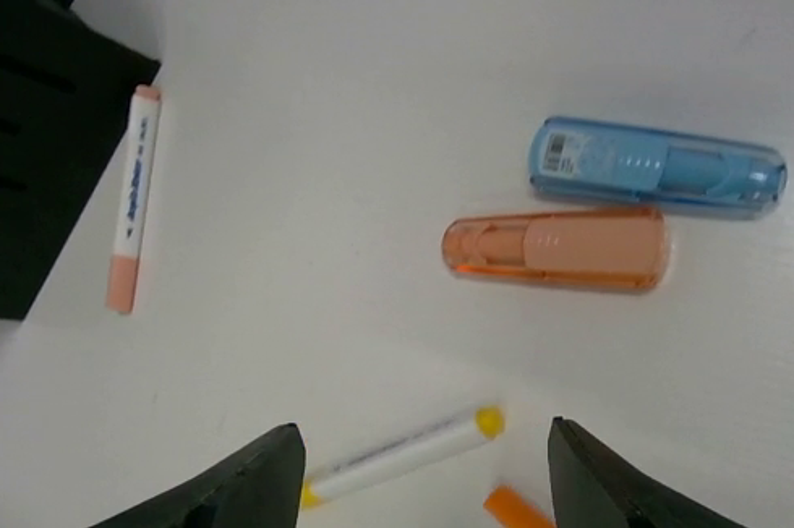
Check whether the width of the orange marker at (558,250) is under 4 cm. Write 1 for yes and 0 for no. 1
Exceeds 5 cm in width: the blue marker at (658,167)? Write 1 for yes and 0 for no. 0
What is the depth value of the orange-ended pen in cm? 23.5 cm
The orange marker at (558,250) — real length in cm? 8.6 cm
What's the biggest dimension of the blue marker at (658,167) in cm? 8.5 cm
